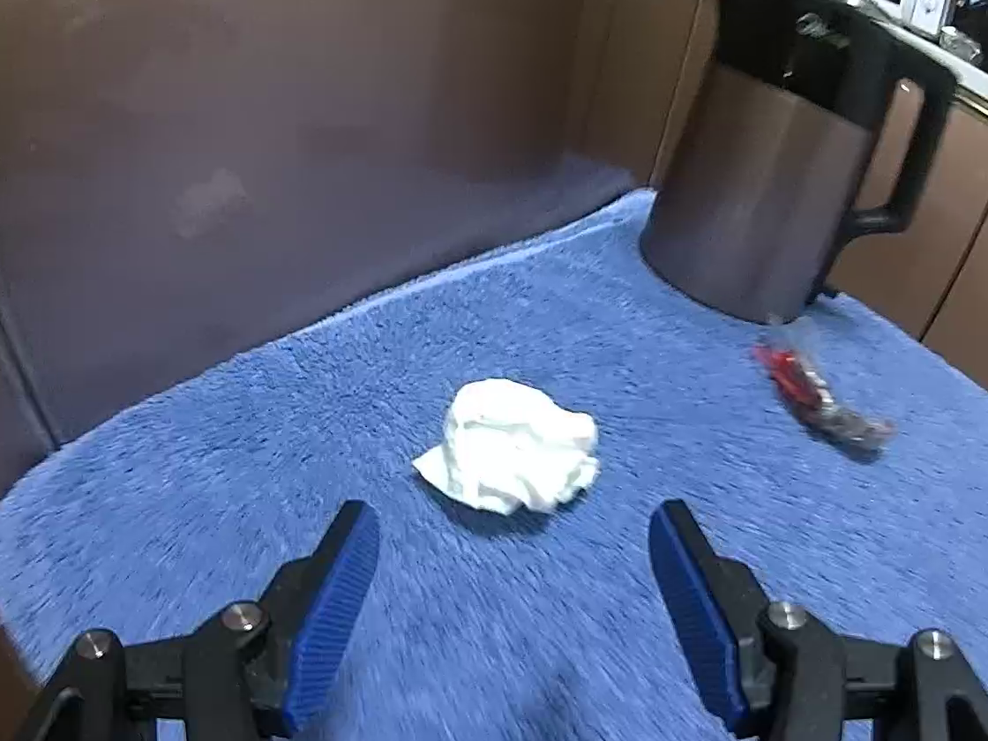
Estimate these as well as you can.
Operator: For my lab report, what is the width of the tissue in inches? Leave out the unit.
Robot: 2.5
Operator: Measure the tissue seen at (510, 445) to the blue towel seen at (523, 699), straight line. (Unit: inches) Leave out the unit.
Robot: 3.7
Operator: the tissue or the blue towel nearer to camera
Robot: blue towel
